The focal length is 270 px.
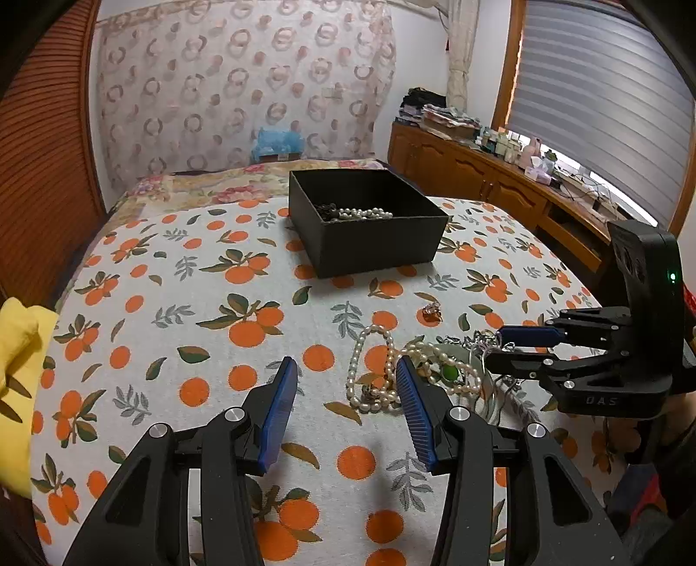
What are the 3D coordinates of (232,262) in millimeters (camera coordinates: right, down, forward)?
(-109, -32, 237)

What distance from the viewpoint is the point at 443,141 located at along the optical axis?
60.53 inches

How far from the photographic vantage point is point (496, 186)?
1273mm

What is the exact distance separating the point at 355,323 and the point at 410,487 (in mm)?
125

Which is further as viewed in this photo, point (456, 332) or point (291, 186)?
point (291, 186)

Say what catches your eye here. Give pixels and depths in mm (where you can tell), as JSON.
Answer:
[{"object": "black open box", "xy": [369, 235], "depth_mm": 218}, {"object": "yellow cloth", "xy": [17, 370]}, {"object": "dark chain", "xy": [327, 212]}, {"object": "wooden sideboard", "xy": [500, 183], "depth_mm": 1238}, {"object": "pearls", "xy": [391, 363]}, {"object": "orange-print cloth", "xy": [217, 331], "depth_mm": 181}]

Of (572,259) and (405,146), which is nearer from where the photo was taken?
(572,259)

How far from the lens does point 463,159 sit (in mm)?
1445

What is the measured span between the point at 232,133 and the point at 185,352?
80.05 inches

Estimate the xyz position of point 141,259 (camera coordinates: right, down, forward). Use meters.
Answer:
(-0.223, -0.040, 0.225)

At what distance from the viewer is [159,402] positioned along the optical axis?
0.13 meters

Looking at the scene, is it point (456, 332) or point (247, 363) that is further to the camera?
point (456, 332)

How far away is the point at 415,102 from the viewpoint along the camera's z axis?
5.602 ft

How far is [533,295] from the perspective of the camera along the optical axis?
0.26 metres

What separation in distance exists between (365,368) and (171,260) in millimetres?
217

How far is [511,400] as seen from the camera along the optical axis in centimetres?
16.5

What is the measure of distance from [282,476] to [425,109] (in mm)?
2130

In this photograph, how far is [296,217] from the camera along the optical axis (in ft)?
0.90
